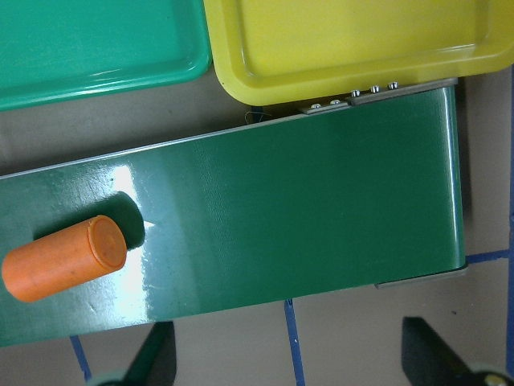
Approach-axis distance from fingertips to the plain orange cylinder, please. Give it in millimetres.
About 121 millimetres

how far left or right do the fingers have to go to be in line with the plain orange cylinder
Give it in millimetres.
Left: 142 millimetres

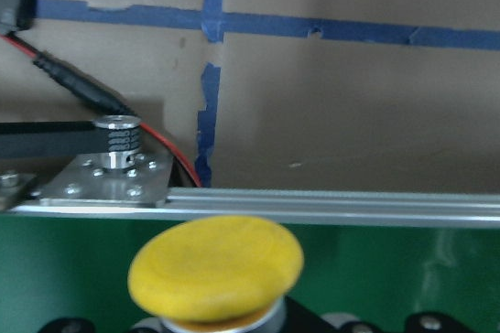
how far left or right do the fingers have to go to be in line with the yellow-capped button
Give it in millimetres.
Left: 11 millimetres

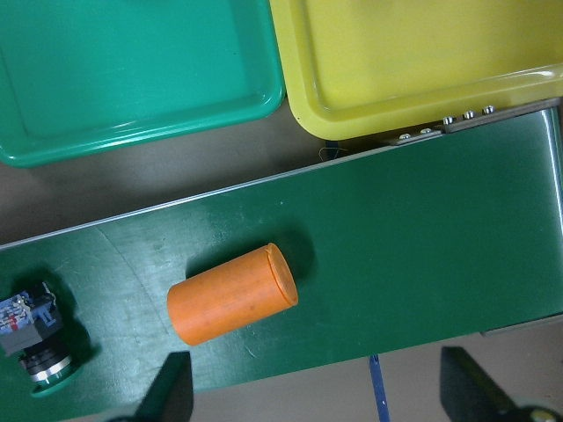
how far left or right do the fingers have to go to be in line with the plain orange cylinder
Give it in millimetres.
Left: 33 millimetres

